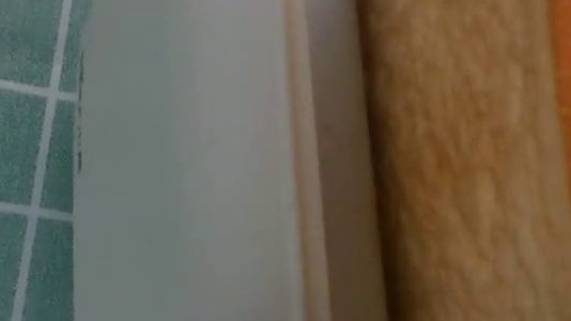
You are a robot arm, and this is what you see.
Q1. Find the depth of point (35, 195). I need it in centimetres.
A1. 29.2 centimetres.

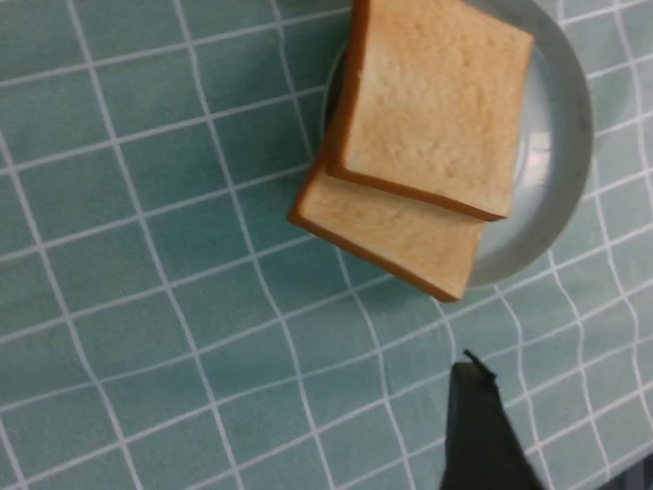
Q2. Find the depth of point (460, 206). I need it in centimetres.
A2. 32.8 centimetres.

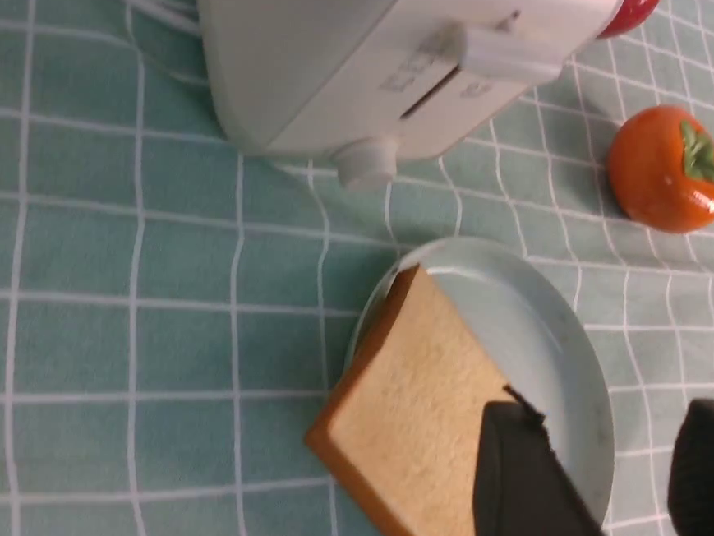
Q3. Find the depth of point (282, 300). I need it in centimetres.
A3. 36.9 centimetres.

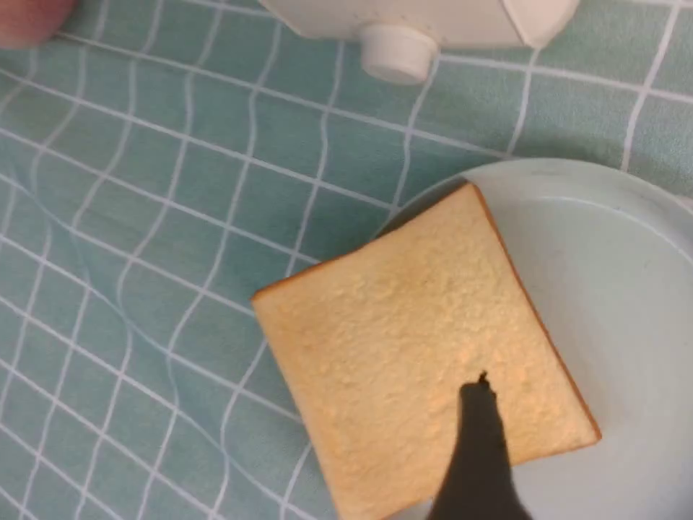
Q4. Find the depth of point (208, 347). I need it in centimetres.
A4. 37.9 centimetres.

